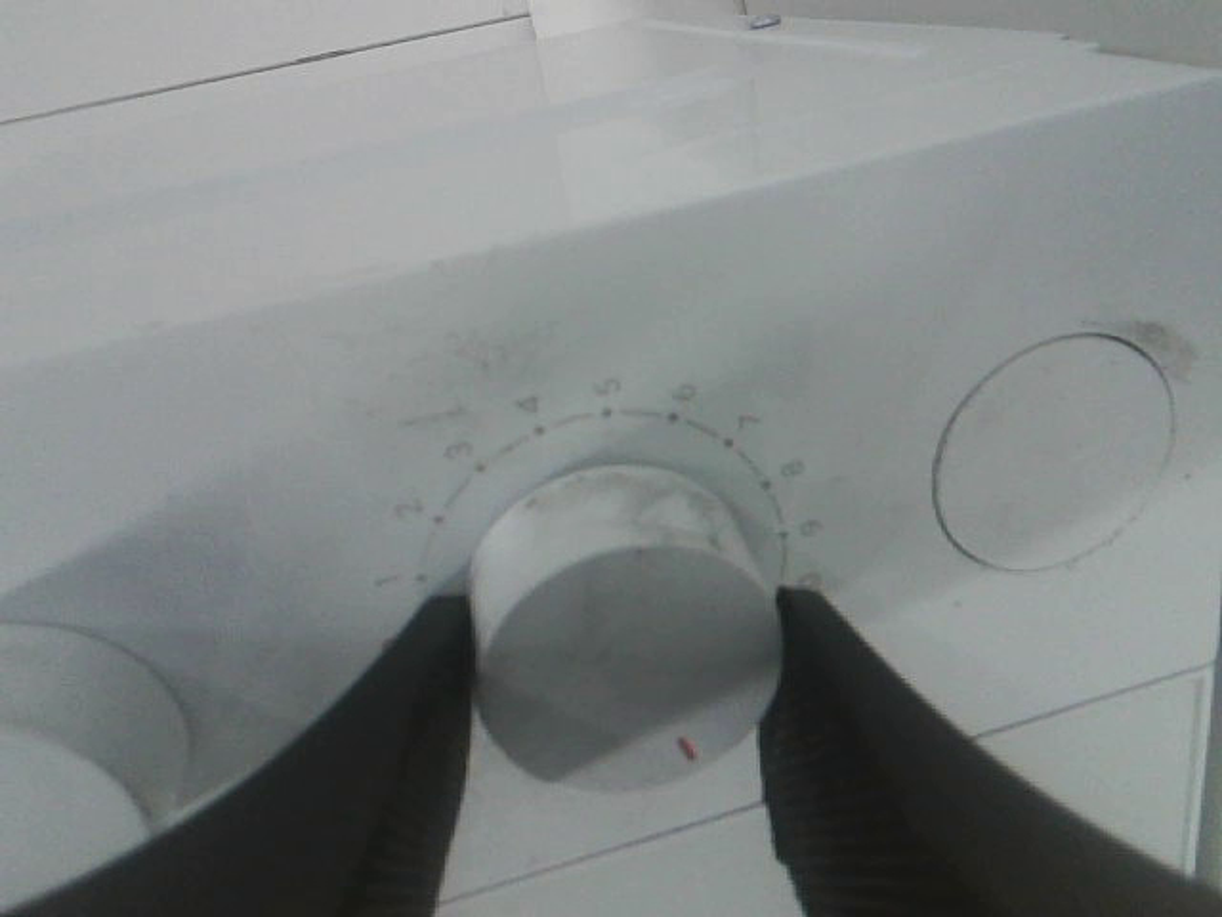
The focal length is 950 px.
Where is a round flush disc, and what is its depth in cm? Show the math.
Location: (1054, 449)
Edges: (957, 548), (1150, 355)
Span in the image = √((1150 − 957)² + (548 − 355)²) = 273 px
True span ≈ 3.6 cm
Distance from the camera = focal length × true span ÷ span in the image = 950 × 3.6 ÷ 273 = 12.5 cm
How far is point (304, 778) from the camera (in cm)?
7.7
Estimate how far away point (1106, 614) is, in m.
0.145
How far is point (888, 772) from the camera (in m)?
0.080
